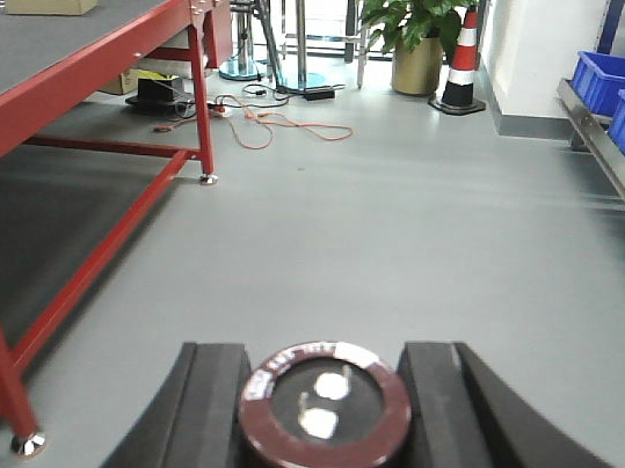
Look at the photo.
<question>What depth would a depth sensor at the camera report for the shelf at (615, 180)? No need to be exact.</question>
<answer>1.8 meters</answer>
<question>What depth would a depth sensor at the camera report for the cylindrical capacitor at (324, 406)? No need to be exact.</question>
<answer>0.1 meters</answer>
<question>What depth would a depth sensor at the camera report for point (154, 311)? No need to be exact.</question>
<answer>1.7 meters</answer>
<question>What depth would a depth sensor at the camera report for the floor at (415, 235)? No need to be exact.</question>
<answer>2.1 meters</answer>
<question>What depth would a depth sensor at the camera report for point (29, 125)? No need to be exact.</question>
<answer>1.2 meters</answer>
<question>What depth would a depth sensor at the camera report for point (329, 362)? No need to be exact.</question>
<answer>0.1 meters</answer>
